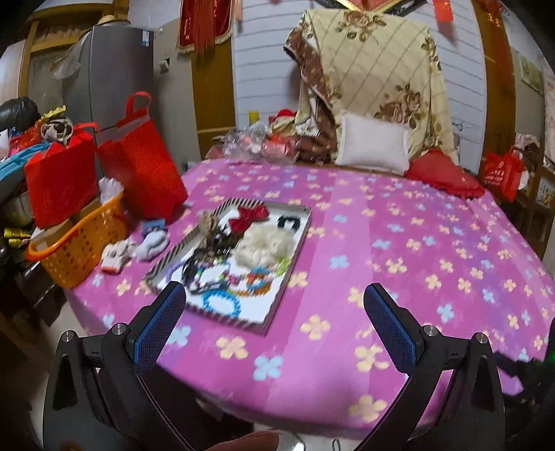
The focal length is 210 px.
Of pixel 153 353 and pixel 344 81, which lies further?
pixel 344 81

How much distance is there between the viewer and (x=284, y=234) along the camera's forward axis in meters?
0.401

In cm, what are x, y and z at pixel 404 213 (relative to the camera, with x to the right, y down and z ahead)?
(37.8, -4.0, 54.0)

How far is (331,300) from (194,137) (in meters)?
1.595

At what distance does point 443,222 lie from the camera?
492mm

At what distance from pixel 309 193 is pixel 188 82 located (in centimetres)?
137.6

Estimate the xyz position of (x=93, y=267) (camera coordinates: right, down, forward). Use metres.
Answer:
(-0.435, 0.098, 0.371)

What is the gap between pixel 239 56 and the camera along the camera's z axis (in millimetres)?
1092

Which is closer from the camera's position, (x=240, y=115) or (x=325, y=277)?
(x=325, y=277)

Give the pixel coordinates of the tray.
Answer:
[295,239]

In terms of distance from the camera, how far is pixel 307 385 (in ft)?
0.663

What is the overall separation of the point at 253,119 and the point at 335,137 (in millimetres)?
548

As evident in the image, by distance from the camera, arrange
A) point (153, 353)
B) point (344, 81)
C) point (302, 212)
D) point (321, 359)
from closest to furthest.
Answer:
1. point (153, 353)
2. point (321, 359)
3. point (302, 212)
4. point (344, 81)

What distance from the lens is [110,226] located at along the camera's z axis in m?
0.421

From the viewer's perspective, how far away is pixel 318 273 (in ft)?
1.208

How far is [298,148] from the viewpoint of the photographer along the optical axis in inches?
42.69

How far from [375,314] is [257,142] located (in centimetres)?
114.6

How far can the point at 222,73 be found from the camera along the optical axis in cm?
115.6
